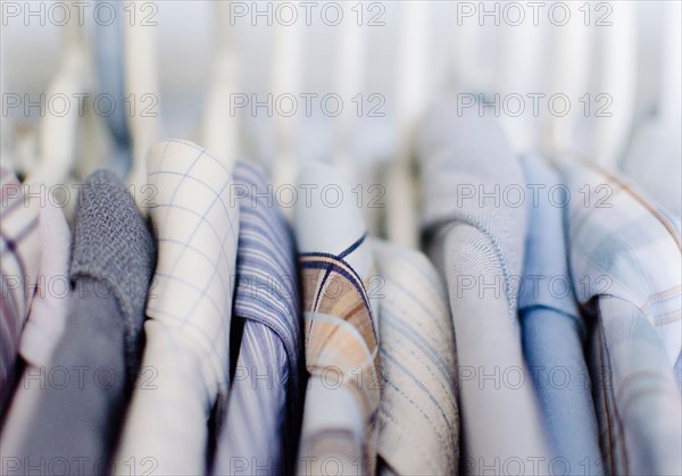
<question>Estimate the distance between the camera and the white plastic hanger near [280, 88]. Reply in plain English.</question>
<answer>I'd estimate 55.2 centimeters.</answer>
